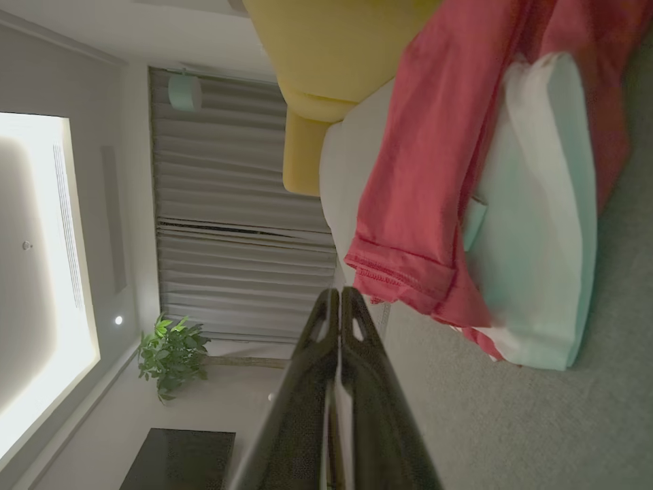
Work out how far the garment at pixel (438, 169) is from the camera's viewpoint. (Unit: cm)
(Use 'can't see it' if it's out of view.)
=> 16 cm
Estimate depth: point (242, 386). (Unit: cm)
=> 344 cm
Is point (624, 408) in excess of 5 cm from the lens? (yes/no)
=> yes
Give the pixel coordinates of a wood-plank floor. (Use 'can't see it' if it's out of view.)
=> can't see it
